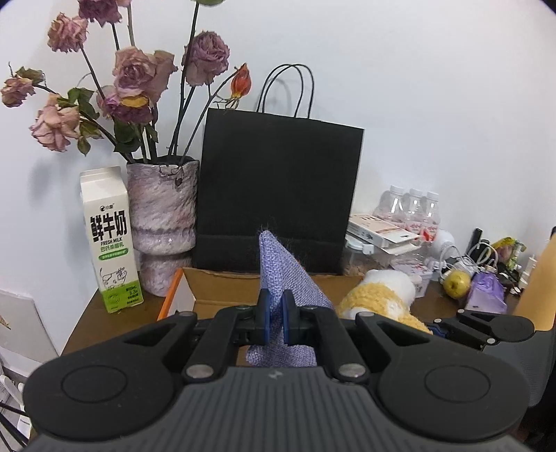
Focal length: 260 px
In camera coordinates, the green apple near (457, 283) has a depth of 493 millimeters.
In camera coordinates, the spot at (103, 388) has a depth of 43 millimeters.
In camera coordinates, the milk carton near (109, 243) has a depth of 332 millimeters.
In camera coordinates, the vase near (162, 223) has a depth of 368 millimeters.
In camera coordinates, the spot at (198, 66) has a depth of 252 millimeters.
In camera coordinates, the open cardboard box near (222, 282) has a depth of 423 millimeters.
